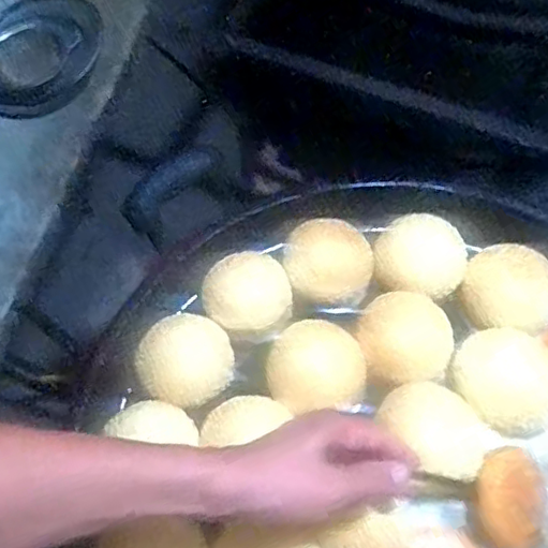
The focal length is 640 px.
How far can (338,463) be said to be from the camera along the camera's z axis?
18.26 inches

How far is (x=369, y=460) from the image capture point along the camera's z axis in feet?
1.566

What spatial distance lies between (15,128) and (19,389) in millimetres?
281

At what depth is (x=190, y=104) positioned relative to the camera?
719 mm

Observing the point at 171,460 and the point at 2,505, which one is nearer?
the point at 2,505

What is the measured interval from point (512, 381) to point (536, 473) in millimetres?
82

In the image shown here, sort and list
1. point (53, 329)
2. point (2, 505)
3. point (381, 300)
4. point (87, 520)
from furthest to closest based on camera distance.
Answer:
point (381, 300) → point (53, 329) → point (87, 520) → point (2, 505)

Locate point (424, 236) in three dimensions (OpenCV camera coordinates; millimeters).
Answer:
(157, -42, 695)

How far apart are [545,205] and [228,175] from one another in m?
0.560

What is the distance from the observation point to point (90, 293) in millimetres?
641

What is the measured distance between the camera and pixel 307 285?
682 mm

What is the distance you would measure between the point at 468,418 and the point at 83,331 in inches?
14.94

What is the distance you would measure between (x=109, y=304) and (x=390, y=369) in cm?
28.7

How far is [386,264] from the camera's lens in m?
0.709

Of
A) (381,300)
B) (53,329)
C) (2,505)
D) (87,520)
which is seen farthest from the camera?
(381,300)

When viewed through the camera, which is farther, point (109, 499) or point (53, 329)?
point (53, 329)

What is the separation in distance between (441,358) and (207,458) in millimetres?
312

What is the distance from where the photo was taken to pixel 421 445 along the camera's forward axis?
61.3 cm

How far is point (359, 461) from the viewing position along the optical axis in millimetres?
473

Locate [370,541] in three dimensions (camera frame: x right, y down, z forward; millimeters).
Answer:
(78, 219, 571)

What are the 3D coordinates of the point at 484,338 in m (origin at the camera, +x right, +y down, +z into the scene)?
(0.204, 0.060, 0.665)

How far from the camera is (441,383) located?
0.651 m
